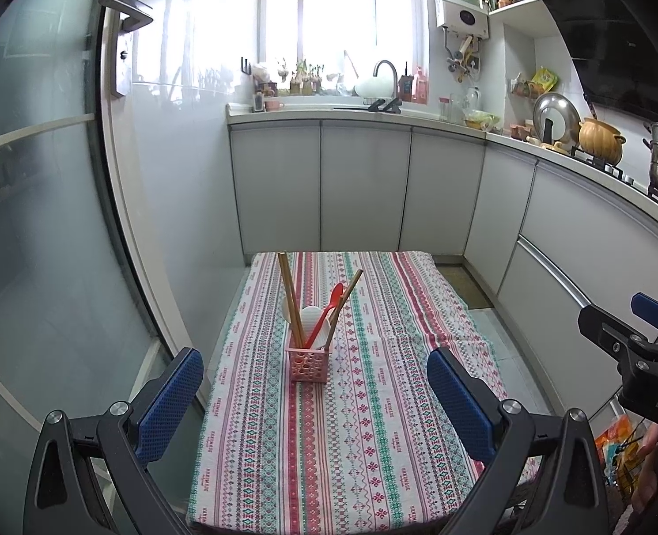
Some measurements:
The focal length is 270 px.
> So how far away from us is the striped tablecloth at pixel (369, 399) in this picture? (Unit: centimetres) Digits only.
45.9
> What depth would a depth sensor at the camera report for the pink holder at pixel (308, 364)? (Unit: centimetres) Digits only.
45.6
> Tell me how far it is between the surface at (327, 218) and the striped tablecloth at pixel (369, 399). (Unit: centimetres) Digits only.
95.8
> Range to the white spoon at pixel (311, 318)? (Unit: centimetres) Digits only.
48.2
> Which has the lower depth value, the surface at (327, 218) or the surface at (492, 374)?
surface at (492, 374)
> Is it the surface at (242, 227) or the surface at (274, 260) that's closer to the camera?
surface at (274, 260)
